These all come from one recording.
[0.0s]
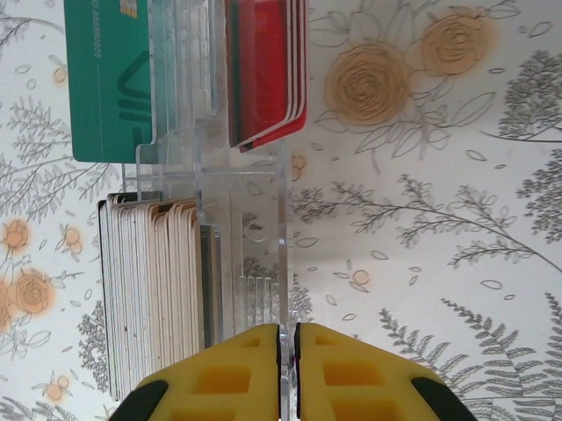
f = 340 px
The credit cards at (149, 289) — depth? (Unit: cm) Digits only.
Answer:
10.3
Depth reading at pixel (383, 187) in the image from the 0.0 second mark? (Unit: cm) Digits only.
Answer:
16.5
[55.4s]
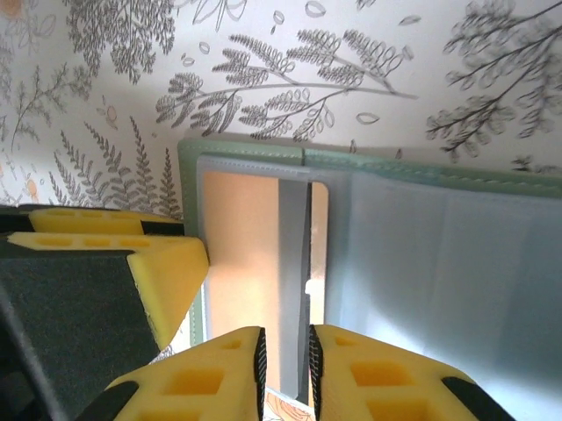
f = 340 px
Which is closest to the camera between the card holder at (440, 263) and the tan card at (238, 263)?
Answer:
card holder
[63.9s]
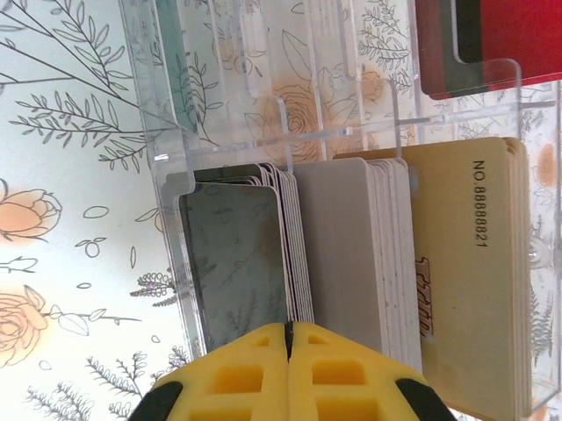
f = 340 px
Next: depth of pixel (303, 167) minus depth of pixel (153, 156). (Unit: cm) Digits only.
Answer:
-2.8
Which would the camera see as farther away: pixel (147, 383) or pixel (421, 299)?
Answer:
pixel (147, 383)
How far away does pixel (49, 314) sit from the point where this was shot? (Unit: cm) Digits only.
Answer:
12.0
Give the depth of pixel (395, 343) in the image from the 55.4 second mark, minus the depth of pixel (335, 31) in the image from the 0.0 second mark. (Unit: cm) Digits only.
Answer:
-5.6
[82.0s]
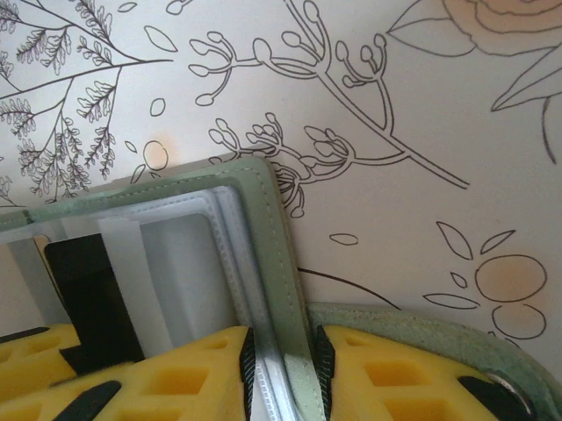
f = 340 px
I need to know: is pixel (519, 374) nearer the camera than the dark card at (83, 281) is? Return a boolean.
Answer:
true
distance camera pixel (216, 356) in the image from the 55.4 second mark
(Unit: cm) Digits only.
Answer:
7.3
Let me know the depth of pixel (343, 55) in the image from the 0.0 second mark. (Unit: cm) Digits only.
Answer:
16.4
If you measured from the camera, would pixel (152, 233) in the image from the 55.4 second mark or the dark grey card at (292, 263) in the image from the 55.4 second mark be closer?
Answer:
dark grey card at (292, 263) in the image from the 55.4 second mark
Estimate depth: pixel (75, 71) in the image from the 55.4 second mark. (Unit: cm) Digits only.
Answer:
18.1
